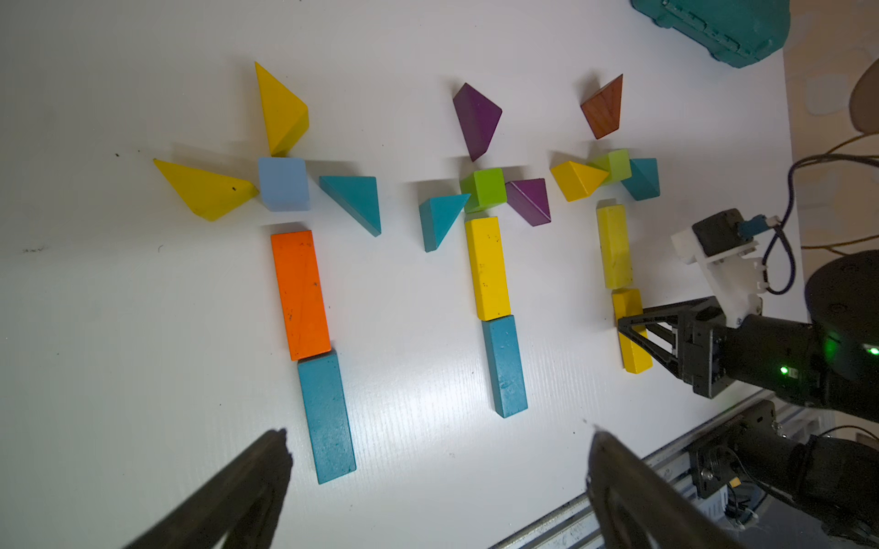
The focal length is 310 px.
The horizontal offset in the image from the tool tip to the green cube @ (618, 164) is 19.3cm to the right.
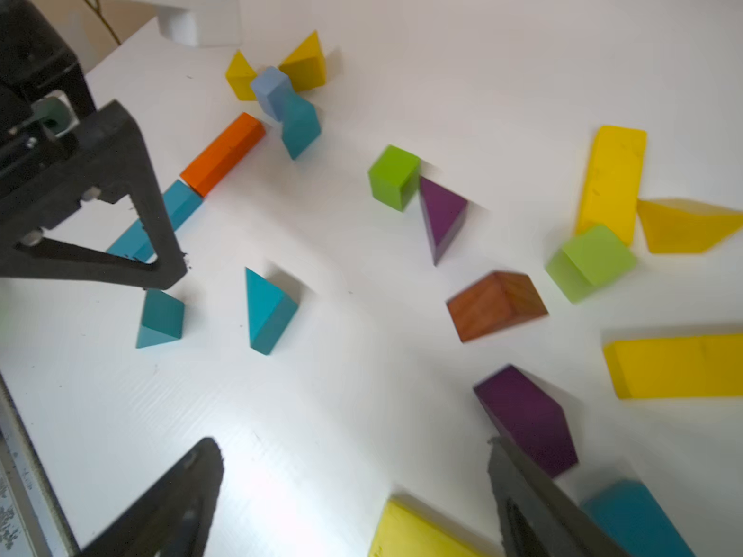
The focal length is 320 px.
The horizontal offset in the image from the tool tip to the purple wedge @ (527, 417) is 9.3cm to the right.
